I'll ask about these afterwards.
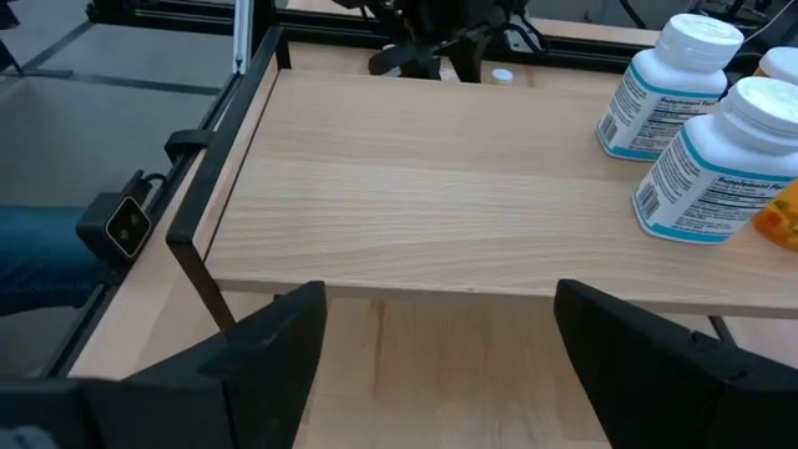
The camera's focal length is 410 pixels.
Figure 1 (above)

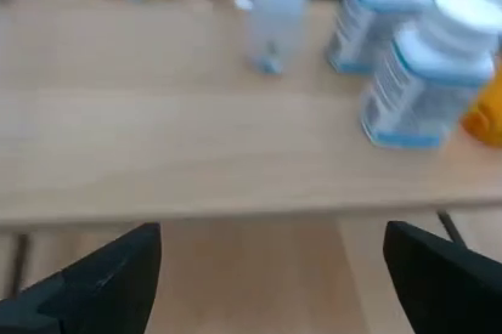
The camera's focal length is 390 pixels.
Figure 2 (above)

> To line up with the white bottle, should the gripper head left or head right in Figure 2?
right
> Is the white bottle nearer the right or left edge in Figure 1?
right
